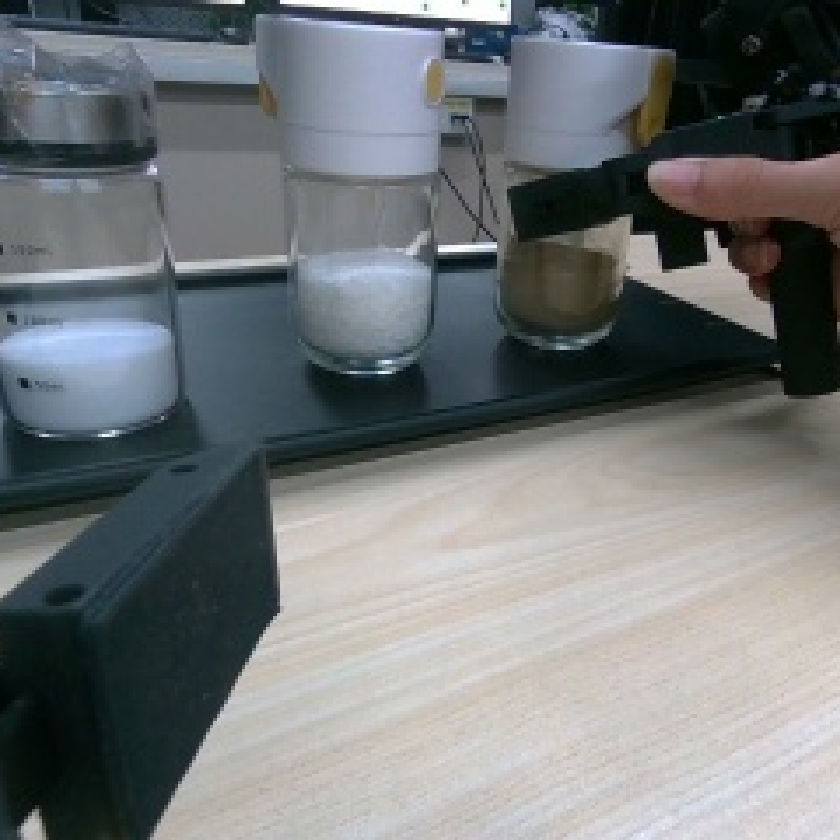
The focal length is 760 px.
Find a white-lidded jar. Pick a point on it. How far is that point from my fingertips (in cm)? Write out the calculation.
Where the fingertips would meet: at (589, 470), depth ≈ 11.4 cm
White-lidded jar: at (351, 75), depth ≈ 25.1 cm
Ahead = object depth − fingertip depth = 25.1 − 11.4 = 13.7 cm
Right of the fingertips ≈ -6.7 cm
Down from the fingertips ≈ -12.2 cm
Straight-line distance = √(ahead² + right² + down²) = √(13.7² + (-6.7)² + (-12.2)²) = 19.5 cm
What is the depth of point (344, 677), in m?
0.177
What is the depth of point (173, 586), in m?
0.073
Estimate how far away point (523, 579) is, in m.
0.216
